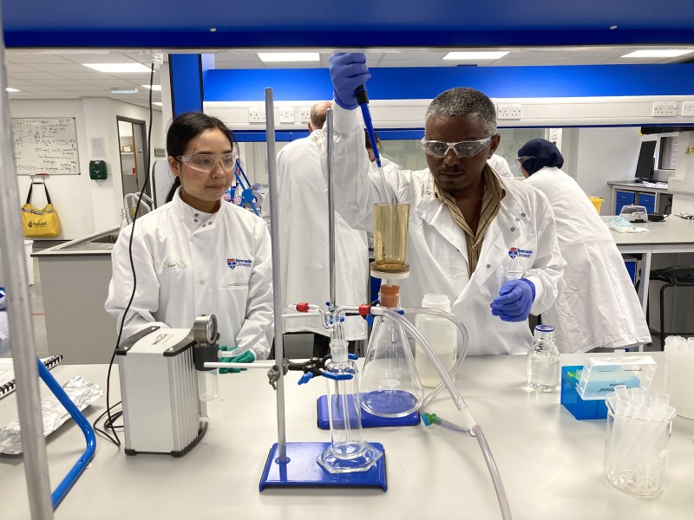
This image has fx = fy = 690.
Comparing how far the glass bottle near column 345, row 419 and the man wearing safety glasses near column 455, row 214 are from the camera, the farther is the man wearing safety glasses.
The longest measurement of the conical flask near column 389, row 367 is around 0.24 meters.
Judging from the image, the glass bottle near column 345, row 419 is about 0.21 meters long.
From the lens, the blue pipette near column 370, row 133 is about 1.26 meters away.
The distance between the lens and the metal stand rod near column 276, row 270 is 1.04 meters.
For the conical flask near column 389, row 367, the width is 0.09 meters.
